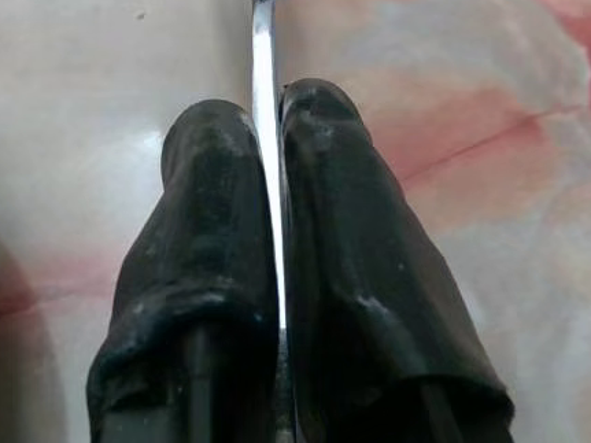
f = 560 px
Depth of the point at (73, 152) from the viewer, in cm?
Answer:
10.6cm.
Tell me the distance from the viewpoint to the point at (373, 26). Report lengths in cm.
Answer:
13.3cm.
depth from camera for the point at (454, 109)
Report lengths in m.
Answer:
0.125m.
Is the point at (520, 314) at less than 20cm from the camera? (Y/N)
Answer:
Y.
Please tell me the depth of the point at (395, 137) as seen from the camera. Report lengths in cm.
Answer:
11.6cm.
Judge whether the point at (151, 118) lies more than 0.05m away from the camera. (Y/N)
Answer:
Y.
